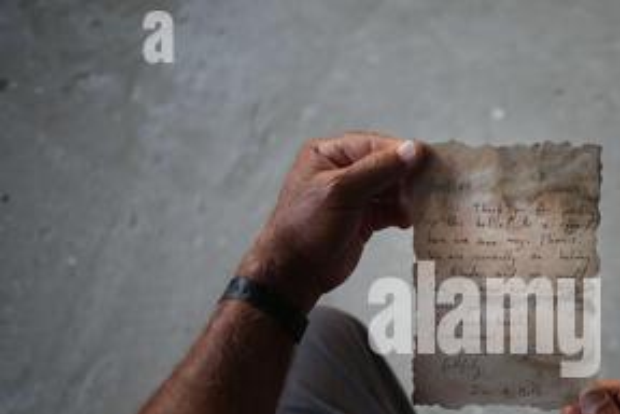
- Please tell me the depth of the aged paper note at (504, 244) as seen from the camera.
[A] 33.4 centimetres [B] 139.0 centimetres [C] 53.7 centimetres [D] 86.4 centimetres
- D
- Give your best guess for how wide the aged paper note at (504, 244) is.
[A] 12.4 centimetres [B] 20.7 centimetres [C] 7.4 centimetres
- A
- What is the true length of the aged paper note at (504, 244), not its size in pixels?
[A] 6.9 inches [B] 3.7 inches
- A
